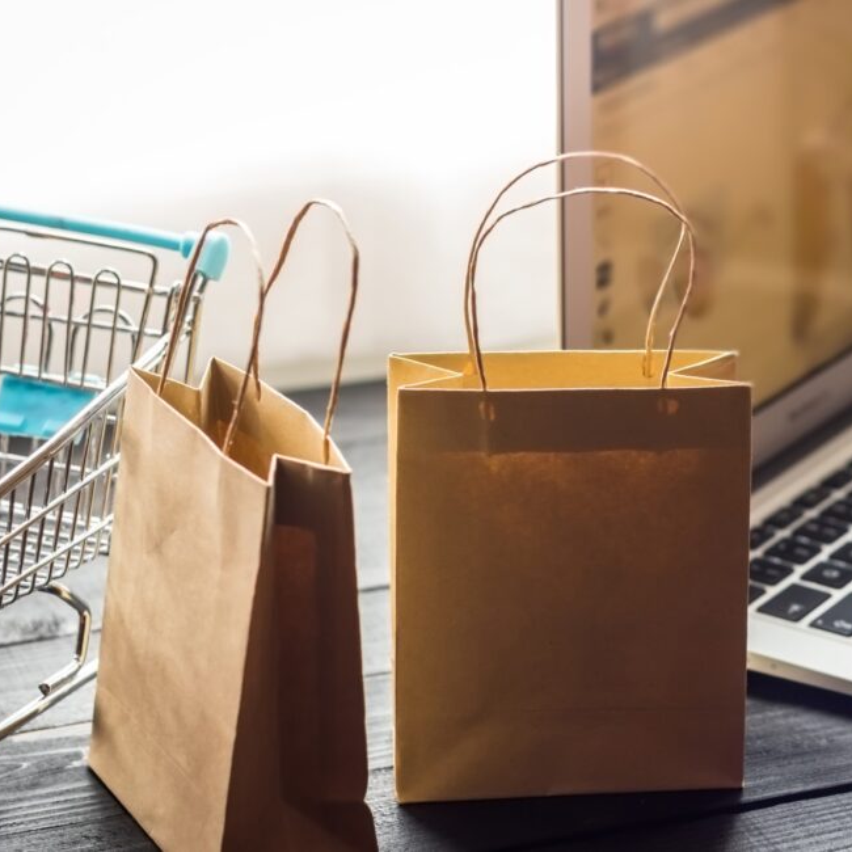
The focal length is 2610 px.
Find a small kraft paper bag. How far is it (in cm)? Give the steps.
Location: (568, 561)
Edge pixels: (559, 791), (586, 152)
Size in the image = √((586 − 559)² + (791 − 152)²) = 640 px
Real size ≈ 20.8 cm
Depth = focal length × real size / size in the image = 2610 × 20.8 / 640 = 84.8 cm
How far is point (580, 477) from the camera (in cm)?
83.9
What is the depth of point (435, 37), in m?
1.176
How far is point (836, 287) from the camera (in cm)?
113.6
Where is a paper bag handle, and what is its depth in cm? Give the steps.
Location: (258, 324)
Edge pixels: (228, 452), (329, 201)
Size in the image = √((329 − 228)² + (452 − 201)²) = 271 px
Real size ≈ 8.7 cm
Depth = focal length × real size / size in the image = 2610 × 8.7 / 271 = 83.8 cm
